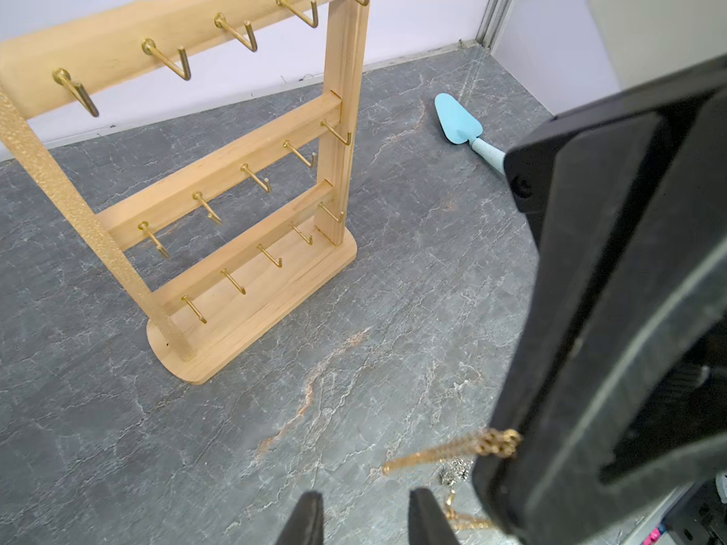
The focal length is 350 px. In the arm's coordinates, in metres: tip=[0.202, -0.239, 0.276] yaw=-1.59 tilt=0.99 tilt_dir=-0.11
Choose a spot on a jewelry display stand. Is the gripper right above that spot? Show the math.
Jewelry display stand: pixel (207, 179)
Going straight down, the gripper lands at: (319, 519)
Offset right in the image ≈ -0.095 m
Offset up in the image ≈ 0.191 m
Image right, in the arm's axes = (cos(yaw), sin(yaw)) = (cos(-1.59), sin(-1.59)) = (-0.019, -1.000)
Image up, in the arm's axes = (-sin(yaw), cos(yaw)) = (1.000, -0.019)
Move = offset right × image right + offset up × image up = -0.095 × (-0.019, -1.000) + 0.191 × (1.000, -0.019) = (0.193, 0.091) m
Target = tip + move = (0.202, -0.239) + (0.193, 0.091) = (0.395, -0.148) m
Length of the move = √(0.193² + 0.091²) = 0.213 m
Lined up (within 0.02 m)? 0.213 ≥ 0.02, so no
